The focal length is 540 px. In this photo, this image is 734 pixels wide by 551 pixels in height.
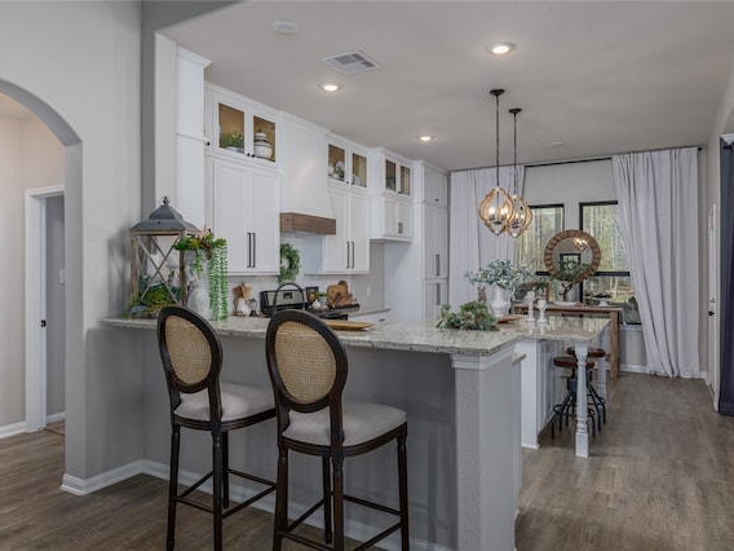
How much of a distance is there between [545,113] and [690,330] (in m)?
3.39

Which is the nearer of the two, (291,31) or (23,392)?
(291,31)

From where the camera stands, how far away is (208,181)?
4181 mm

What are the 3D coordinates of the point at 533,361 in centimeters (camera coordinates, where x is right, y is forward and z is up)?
(121, 392, -63)

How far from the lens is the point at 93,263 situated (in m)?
3.20

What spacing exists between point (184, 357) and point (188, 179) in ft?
5.42

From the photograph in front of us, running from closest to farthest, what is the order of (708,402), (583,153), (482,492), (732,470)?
(482,492) → (732,470) → (708,402) → (583,153)

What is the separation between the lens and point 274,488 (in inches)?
103

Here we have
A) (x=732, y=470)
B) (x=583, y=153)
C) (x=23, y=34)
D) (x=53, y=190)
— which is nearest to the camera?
(x=23, y=34)

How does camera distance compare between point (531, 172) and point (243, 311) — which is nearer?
point (243, 311)

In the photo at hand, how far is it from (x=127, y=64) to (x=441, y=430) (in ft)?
9.50

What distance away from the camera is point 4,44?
9.24ft

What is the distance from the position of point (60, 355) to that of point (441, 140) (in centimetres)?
428

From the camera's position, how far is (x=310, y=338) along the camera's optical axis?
6.58 ft

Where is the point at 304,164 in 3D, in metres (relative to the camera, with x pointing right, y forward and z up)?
(-0.60, 5.17, 1.06)

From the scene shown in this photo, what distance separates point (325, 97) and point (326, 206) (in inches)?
47.8

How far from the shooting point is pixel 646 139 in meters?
5.86

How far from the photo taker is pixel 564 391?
5.08 meters

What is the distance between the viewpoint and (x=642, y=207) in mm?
6541

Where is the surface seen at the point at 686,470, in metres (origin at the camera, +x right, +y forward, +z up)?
(2.08, 3.47, -1.26)

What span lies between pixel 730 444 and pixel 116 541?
13.6ft

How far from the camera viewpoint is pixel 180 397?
254 centimetres

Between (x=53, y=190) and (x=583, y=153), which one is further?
(x=583, y=153)
